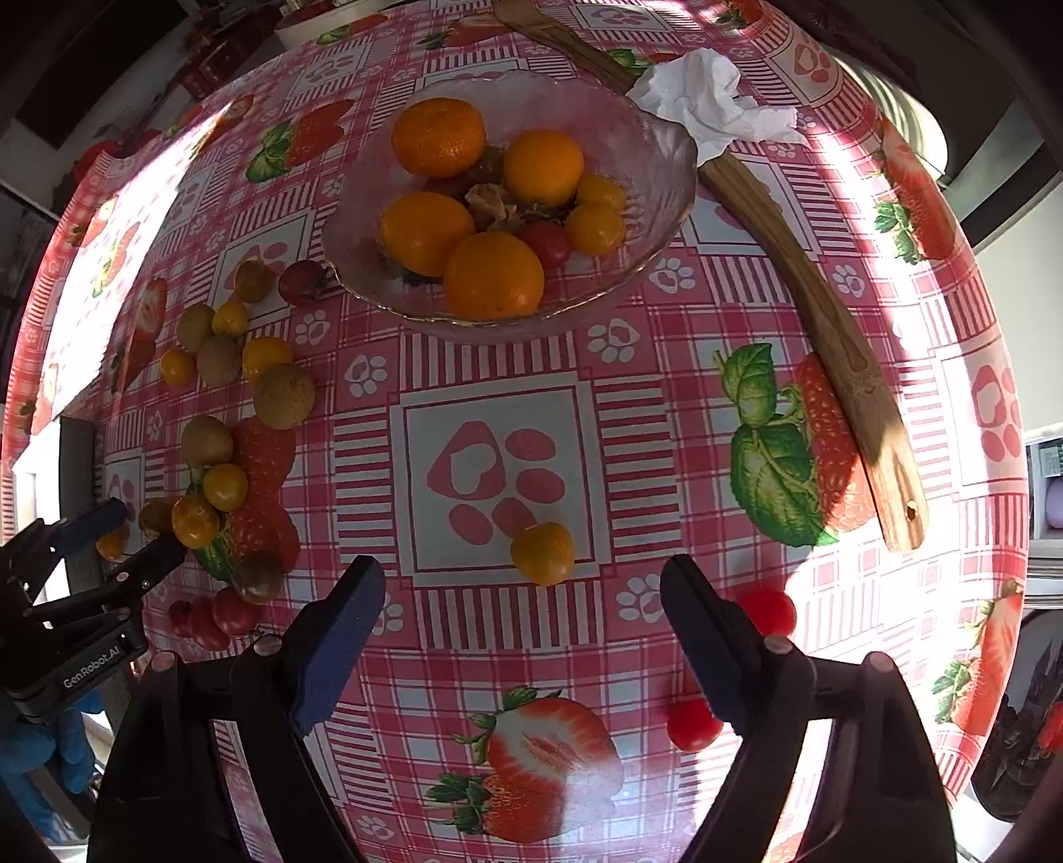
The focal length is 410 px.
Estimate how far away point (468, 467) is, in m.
0.145
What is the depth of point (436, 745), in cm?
13.2
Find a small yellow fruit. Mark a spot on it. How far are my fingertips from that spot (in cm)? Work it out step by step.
Where the fingertips would meet: at (524, 565), depth ~ 12.9 cm
Small yellow fruit: at (542, 553), depth ~ 12.4 cm
Ahead = object depth - fingertip depth = 12.4 - 12.9 = -0.5 cm
Right of the fingertips ~ 0.5 cm
Down from the fingertips ~ -0.5 cm
Total distance = sqrt(ahead**2 + right**2 + down**2) = sqrt((-0.5)**2 + 0.5**2 + (-0.5)**2) = 0.9 cm
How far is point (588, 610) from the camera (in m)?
0.133
